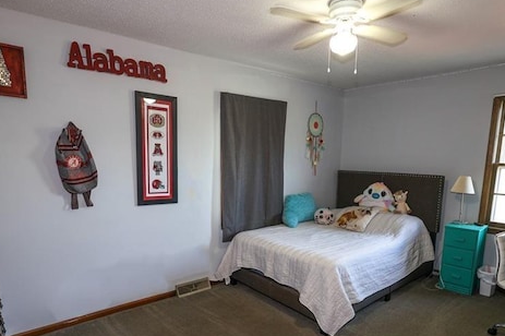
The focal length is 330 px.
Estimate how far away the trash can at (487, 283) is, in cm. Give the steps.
Endpoints: (486, 265), (487, 297)
Actual size ≈ 33.3 cm
Apparent size = √((487 - 486)² + (297 - 265)²) = 32 px
Depth = focal length · actual size / apparent size = 330 · 33.3 / 32 = 343.4 cm
